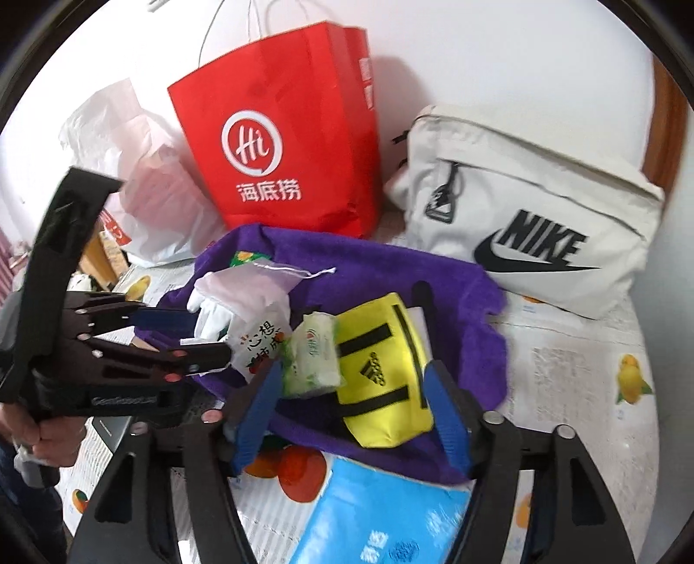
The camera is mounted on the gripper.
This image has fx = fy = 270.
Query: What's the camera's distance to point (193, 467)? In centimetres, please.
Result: 5.0
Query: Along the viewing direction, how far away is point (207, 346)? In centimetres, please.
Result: 15.5
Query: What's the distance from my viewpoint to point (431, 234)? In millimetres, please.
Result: 270
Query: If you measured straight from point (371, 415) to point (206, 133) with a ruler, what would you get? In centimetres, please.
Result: 35.0
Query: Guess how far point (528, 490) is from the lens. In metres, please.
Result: 0.137
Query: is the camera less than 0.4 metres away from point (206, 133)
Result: yes
